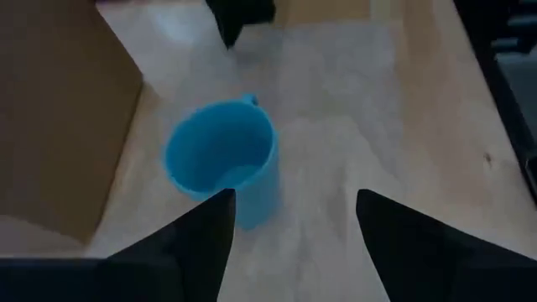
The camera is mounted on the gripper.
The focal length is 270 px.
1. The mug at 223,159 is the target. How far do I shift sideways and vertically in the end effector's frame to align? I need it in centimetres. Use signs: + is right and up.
-5.9, -4.6
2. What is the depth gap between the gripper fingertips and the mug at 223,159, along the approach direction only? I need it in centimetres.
16.4
